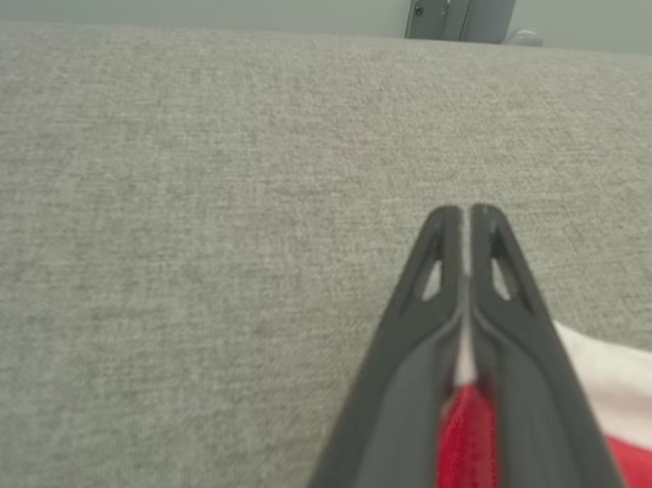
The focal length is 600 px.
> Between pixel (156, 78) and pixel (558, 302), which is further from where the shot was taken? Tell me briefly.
Pixel (156, 78) is the more distant one.
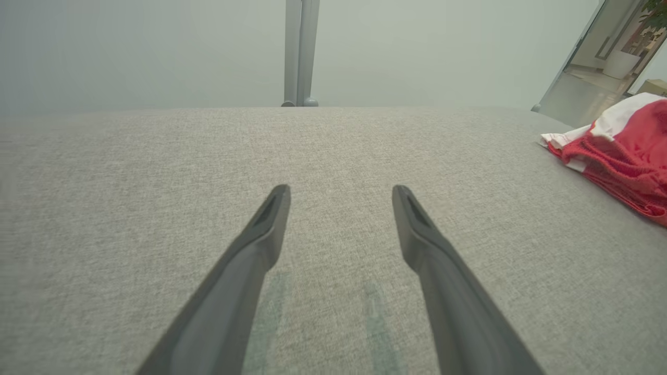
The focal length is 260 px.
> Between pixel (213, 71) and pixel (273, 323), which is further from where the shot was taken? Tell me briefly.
Pixel (213, 71) is the more distant one.
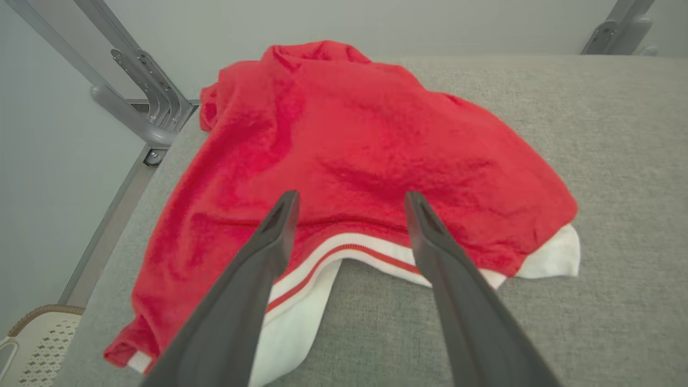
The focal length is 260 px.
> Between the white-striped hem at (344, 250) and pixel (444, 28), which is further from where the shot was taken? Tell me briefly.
Pixel (444, 28) is the more distant one.
